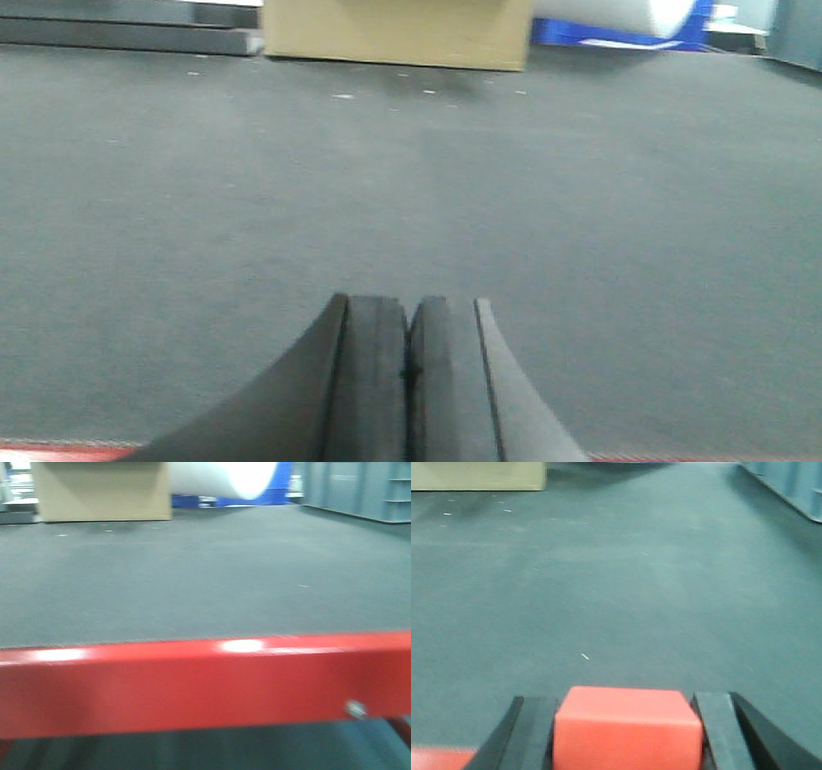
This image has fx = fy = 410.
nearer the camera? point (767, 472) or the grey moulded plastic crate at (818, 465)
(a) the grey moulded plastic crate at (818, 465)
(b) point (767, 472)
a
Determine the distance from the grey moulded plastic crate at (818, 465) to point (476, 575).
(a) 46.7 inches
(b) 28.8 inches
b
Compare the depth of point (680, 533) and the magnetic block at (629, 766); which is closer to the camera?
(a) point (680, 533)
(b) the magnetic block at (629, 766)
b
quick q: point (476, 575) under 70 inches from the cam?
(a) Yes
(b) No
a
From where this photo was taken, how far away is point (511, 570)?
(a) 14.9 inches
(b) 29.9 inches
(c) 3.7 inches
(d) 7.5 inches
b
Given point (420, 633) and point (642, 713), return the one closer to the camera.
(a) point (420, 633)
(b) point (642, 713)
b
